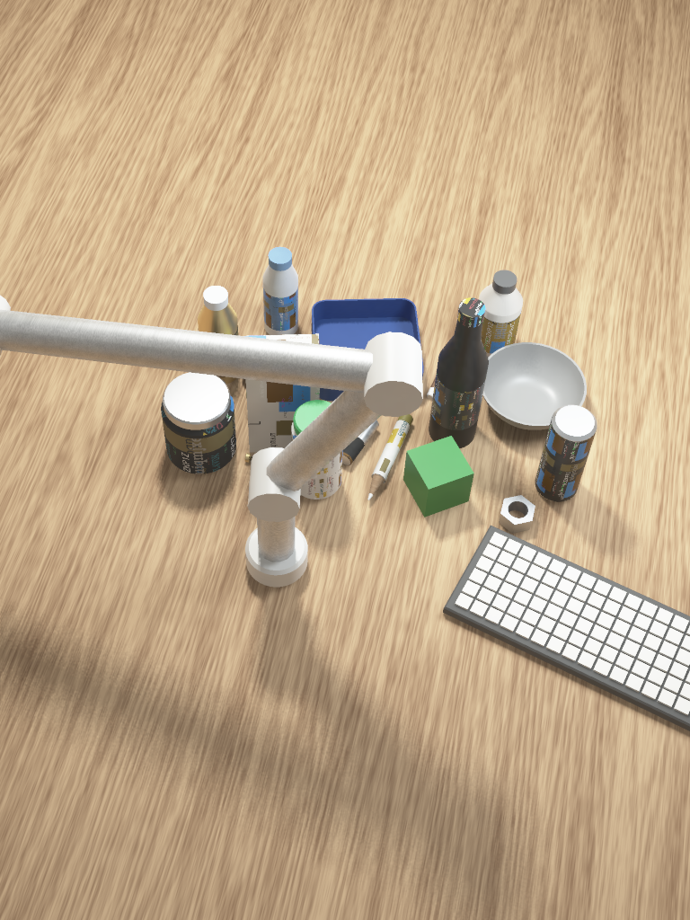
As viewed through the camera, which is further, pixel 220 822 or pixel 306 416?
pixel 306 416

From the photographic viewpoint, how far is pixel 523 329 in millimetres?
1731

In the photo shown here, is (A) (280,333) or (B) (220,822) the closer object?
(B) (220,822)

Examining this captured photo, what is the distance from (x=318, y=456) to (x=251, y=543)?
224 mm

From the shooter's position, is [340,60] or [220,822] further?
[340,60]

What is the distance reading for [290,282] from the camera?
5.353 ft

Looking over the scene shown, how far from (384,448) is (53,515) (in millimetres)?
412

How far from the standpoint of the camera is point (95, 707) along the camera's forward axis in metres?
1.39

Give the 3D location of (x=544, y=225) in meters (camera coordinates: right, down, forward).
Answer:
(0.290, -0.339, 1.848)

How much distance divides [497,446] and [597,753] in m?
0.42

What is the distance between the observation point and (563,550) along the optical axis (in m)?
1.53

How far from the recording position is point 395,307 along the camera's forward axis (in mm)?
1717

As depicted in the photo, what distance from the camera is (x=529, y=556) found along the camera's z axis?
1.50 m

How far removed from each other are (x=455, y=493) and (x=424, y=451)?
63 millimetres

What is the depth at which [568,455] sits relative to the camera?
1.48 meters

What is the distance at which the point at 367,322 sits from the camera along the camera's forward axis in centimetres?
172.4

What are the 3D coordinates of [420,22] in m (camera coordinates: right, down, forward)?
(0.125, -0.729, 2.120)
